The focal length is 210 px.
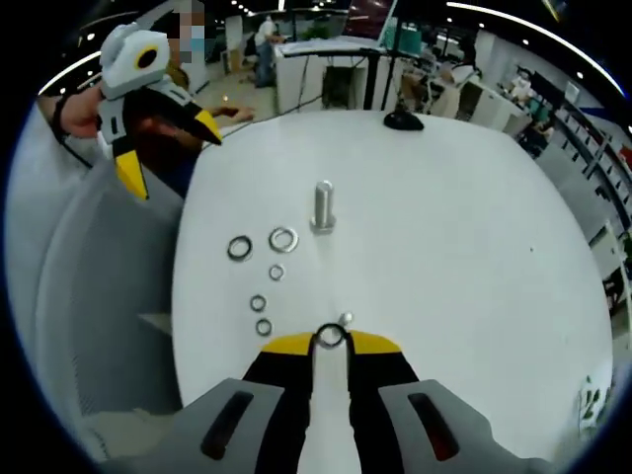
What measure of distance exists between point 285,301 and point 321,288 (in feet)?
0.132

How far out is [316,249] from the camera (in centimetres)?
24.7

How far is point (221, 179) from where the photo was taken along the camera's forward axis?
12.46 inches

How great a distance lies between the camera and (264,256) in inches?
9.47

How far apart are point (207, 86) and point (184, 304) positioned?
5534 millimetres

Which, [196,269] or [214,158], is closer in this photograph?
[196,269]

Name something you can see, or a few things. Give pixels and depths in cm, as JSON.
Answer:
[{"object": "small upright bolt", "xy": [346, 319], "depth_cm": 15.0}, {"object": "small washer", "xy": [329, 337], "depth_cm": 18.6}]

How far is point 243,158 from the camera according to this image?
34.6 cm

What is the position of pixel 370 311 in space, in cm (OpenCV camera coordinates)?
(5.1, 7.3, 20.7)

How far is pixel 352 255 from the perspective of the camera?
9.57 inches

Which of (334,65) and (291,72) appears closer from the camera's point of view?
(334,65)

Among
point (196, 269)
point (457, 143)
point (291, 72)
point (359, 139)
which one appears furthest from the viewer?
point (291, 72)

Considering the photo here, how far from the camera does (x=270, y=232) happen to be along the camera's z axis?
0.850ft

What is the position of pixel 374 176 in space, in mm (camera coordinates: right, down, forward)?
(85, -105, 320)

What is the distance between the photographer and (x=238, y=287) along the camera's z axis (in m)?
0.218

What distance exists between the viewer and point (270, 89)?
2678 mm

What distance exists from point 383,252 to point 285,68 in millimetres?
2054
